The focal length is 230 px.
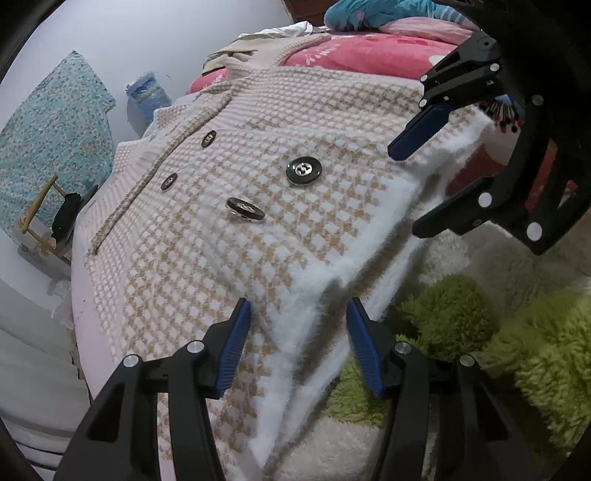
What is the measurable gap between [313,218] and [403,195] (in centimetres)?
5.9

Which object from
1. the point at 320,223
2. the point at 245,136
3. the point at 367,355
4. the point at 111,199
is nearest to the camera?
the point at 367,355

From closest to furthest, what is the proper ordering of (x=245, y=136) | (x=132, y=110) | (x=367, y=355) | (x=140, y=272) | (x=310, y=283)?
(x=367, y=355) → (x=310, y=283) → (x=140, y=272) → (x=245, y=136) → (x=132, y=110)

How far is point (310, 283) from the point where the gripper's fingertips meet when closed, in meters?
0.03

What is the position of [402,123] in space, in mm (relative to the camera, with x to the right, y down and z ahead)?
(99, -116, 171)

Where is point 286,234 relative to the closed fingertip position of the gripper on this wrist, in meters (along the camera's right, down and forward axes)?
(-0.005, -0.043, 0.007)

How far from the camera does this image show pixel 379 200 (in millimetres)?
131

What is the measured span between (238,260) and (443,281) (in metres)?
0.12

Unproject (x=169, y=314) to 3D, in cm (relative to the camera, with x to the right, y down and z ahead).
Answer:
(-9.0, 4.7, 14.1)

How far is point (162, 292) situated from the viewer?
15.3 cm

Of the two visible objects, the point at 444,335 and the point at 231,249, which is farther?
the point at 231,249

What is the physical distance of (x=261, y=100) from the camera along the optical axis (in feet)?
0.92

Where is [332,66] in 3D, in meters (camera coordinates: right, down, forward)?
(0.065, -0.315, 0.296)

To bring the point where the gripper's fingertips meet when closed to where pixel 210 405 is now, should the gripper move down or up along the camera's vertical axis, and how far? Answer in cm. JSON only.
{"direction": "down", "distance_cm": 5.4}

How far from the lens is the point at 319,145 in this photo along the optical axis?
0.17 m

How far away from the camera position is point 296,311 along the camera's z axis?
0.11 metres

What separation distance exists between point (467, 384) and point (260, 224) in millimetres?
139

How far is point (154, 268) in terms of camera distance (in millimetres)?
171

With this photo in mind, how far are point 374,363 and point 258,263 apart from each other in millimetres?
82

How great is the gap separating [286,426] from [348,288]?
0.08 metres

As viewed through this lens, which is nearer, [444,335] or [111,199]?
[444,335]

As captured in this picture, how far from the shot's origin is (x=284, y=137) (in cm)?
19.7

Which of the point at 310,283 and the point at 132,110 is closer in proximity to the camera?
the point at 310,283

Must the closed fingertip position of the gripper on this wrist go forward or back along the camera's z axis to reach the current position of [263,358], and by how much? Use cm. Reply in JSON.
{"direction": "back", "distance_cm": 2.3}

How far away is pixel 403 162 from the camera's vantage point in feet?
0.46

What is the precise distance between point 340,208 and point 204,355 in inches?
4.37

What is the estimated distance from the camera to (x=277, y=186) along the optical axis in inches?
6.38
